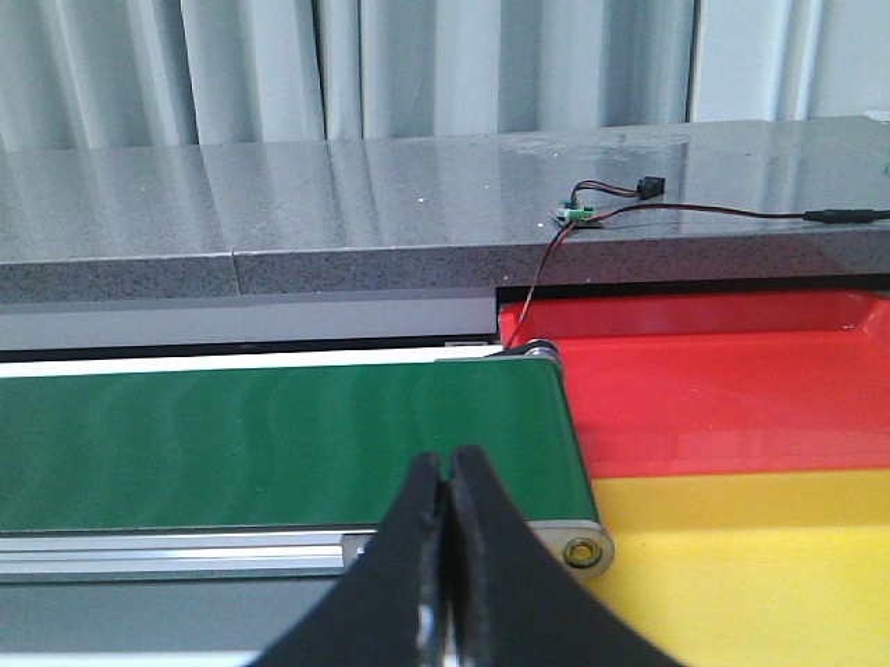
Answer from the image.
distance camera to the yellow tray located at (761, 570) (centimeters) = 34.6
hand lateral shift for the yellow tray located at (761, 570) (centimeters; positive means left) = -15.6
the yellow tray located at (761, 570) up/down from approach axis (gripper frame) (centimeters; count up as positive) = -16.9
